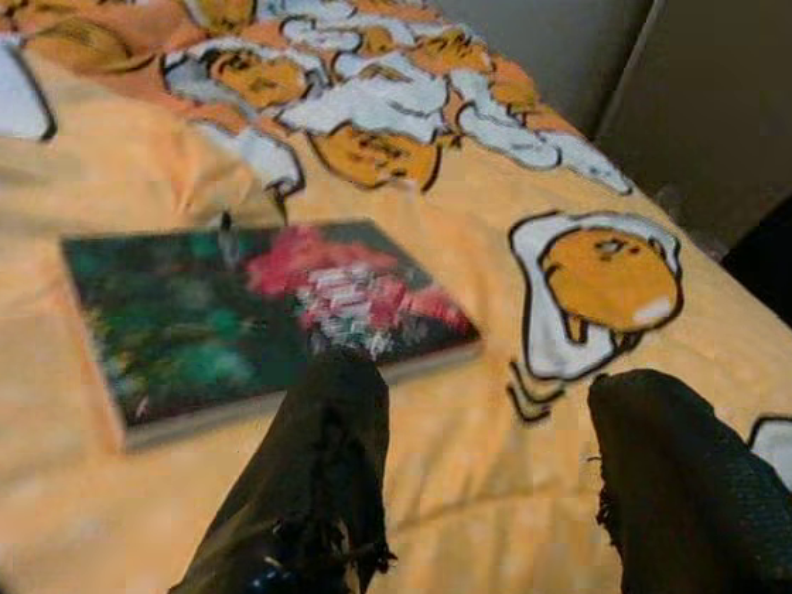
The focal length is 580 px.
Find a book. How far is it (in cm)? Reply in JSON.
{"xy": [205, 321], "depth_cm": 29.7}
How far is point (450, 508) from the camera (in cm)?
29.5
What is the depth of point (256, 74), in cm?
61.5
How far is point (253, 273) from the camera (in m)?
0.339
